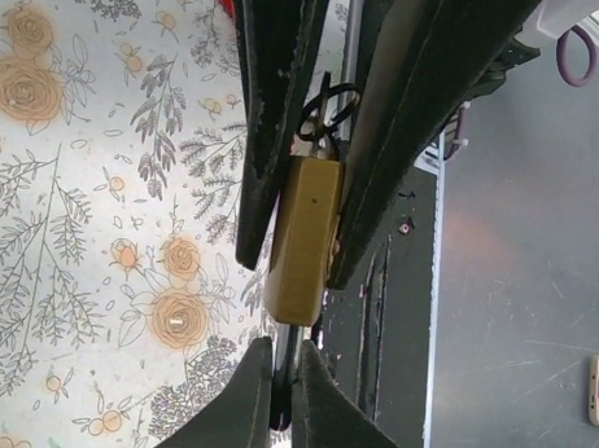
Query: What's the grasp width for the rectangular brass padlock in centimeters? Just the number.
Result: 1.1
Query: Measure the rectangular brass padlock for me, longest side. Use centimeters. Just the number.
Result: 3.2
